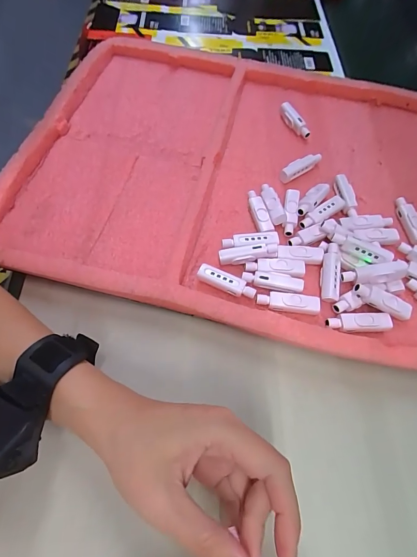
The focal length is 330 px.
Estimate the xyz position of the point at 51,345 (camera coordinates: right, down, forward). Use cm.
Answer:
(-11.4, 4.9, 23.6)

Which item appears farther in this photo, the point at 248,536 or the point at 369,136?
the point at 369,136

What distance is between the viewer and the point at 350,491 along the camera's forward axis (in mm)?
244

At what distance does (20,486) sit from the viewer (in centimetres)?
23.9

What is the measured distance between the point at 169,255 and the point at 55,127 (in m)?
0.222

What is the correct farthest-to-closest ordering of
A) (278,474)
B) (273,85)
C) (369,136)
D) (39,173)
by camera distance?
1. (273,85)
2. (369,136)
3. (39,173)
4. (278,474)

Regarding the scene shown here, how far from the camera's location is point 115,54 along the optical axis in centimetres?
46.5

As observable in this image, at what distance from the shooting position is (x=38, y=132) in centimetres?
37.2

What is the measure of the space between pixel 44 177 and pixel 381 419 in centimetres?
41.0

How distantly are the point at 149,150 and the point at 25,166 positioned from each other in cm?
13.6

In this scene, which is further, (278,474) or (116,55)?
(116,55)

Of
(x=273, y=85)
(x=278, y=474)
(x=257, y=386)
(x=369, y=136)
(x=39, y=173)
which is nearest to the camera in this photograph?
(x=278, y=474)

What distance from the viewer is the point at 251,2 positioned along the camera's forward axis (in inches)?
28.00

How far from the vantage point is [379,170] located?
1.299 ft

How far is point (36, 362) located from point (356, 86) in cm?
51.5

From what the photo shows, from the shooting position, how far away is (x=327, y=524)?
235mm

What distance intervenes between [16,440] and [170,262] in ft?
0.589

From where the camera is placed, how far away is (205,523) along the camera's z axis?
17.4cm

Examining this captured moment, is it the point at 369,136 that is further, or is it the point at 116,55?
the point at 116,55

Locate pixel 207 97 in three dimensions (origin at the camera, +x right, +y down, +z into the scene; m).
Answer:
(-0.001, -0.241, 0.434)

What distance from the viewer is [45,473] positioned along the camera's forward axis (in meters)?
0.244

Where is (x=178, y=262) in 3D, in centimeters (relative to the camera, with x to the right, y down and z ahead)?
(-2.9, -1.5, 30.8)

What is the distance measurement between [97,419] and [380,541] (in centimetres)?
21.8
